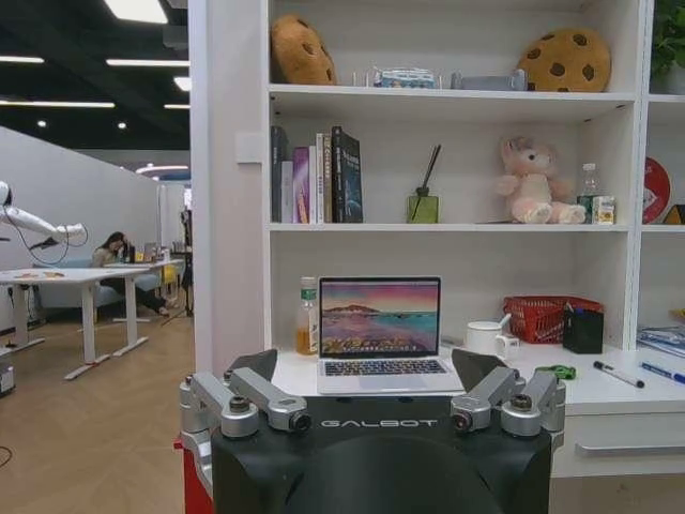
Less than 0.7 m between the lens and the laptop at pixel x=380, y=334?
No
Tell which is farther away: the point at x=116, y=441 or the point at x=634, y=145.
The point at x=116, y=441
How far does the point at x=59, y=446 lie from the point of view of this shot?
2.12 m
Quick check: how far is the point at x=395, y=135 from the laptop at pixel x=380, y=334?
0.62 m
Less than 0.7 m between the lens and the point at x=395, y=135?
No
